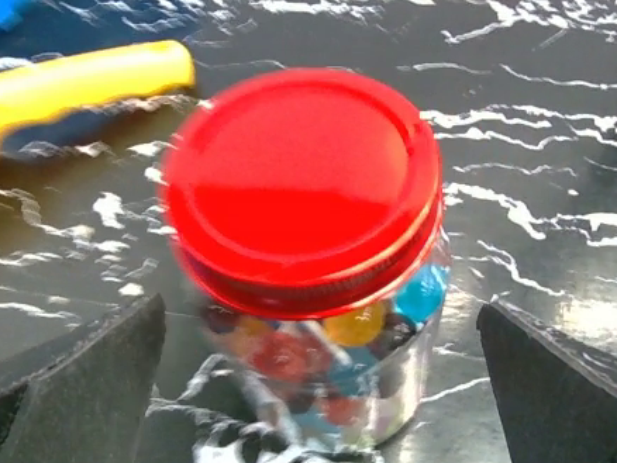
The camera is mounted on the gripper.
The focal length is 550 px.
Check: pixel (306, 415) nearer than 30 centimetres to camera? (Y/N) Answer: Y
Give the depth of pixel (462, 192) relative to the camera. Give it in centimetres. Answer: 27.3 centimetres
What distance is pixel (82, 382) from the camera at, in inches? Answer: 3.9 inches
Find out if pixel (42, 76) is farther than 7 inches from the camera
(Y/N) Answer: Y
